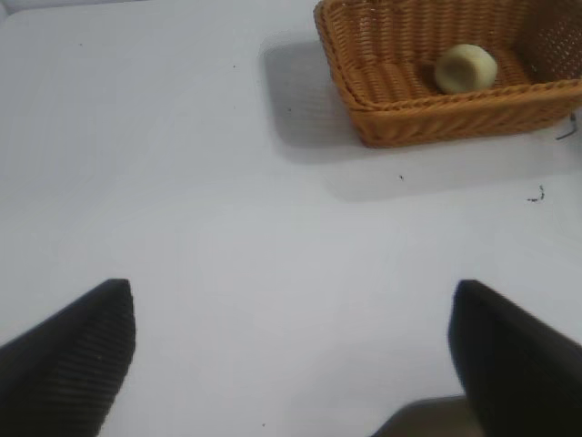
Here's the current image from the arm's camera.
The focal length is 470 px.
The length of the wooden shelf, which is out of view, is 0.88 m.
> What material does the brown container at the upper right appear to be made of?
Woven wicker
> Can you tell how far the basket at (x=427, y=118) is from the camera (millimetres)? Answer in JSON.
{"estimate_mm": 388}
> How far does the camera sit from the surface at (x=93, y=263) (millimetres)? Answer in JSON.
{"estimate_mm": 379}
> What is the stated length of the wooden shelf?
The stated length of the wooden shelf is 0.88 m.
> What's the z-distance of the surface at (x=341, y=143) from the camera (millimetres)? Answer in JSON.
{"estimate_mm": 451}
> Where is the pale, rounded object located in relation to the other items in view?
The pale, rounded object is inside the brown basket.
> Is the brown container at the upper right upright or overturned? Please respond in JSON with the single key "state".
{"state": "upright"}
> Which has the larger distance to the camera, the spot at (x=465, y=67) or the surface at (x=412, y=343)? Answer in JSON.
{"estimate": "spot at (x=465, y=67)"}
